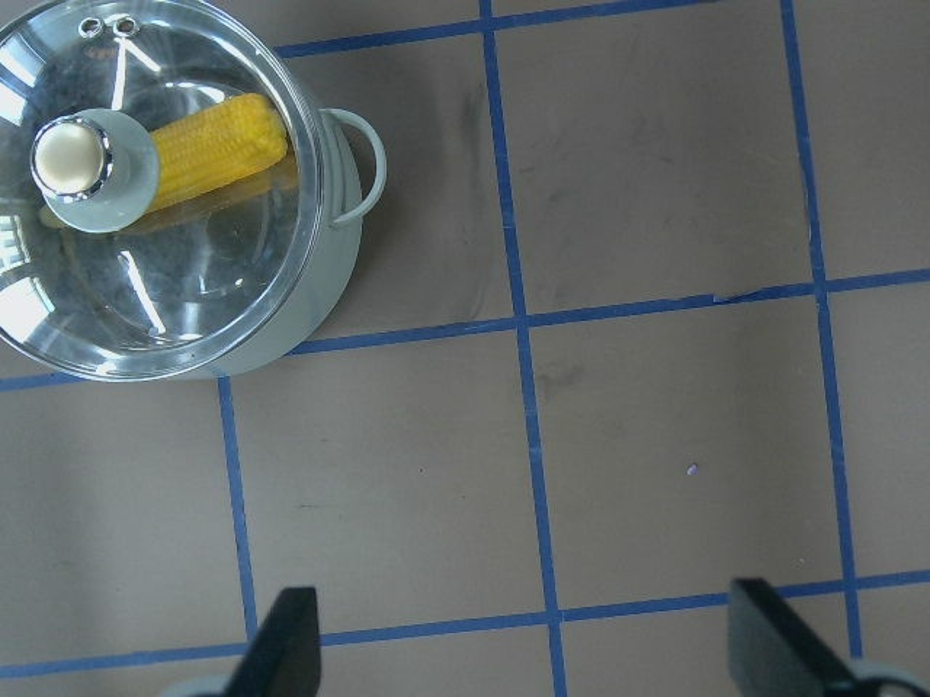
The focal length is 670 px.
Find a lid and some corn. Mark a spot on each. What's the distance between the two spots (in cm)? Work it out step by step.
Lid: at (137, 279), depth ≈ 48.5 cm
Corn: at (218, 145), depth ≈ 44.1 cm
Offset across the image ≈ 11.3 cm
Depth offset = 48.5 - 44.1 = 4.4 cm
Distance = √(offset across the image² + depth offset²) = √(11.3² + 4.4²) = 12.1 cm
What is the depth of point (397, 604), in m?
0.540
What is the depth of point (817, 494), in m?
0.528
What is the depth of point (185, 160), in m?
0.442
